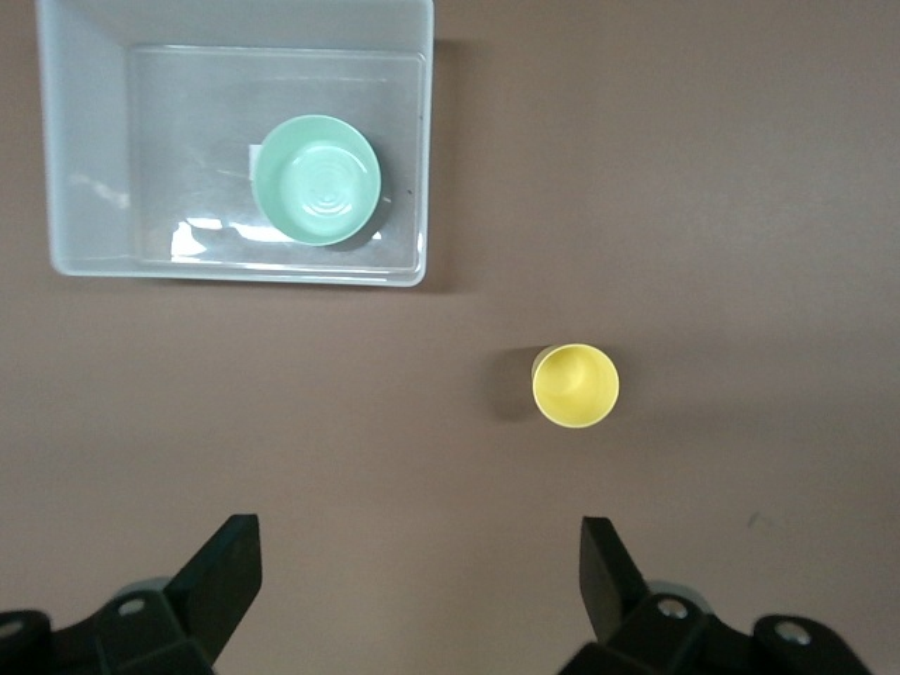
Operator: Is the cup at (575, 384) located at the right of the gripper, in this picture? Answer yes or no.
Robot: Yes
Operator: Measured only along the gripper's pointing direction, how far away from the fingertips is the cup at (575, 384)? Answer in a sentence.
Robot: It's 38.3 centimeters.
